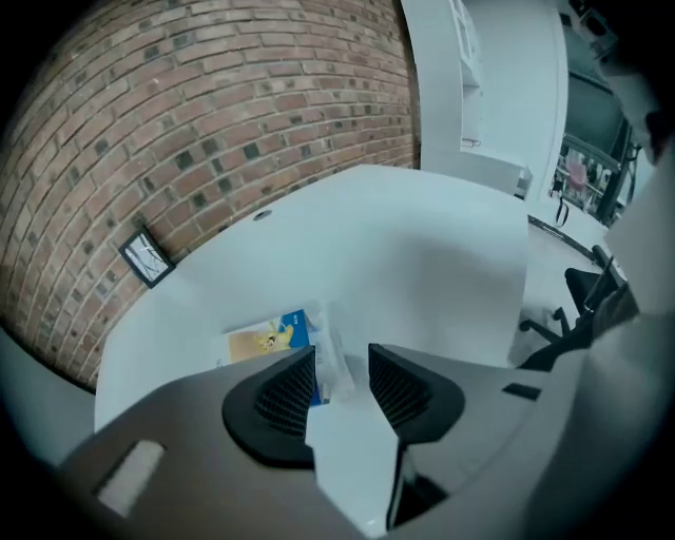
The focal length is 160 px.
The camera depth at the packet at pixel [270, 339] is 6 inches.
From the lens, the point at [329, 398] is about 4 inches away.
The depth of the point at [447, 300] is 6 inches.
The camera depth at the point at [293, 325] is 6 inches.
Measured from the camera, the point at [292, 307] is 7 inches away.
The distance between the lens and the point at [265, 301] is 8 inches.
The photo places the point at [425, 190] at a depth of 13 inches.
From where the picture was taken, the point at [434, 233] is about 9 inches away.
